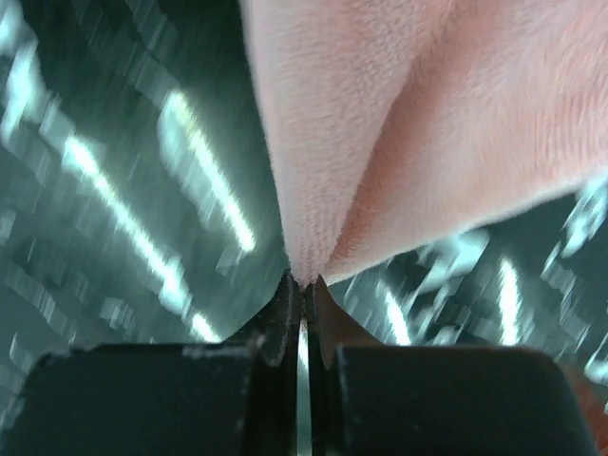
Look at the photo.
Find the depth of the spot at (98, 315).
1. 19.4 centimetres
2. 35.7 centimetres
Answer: 1
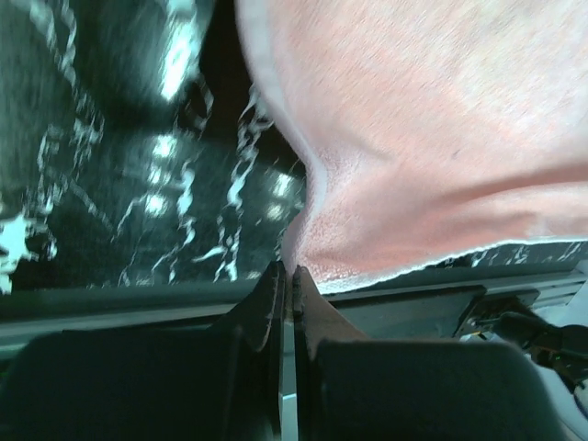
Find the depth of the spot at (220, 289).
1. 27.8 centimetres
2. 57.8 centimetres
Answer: 1
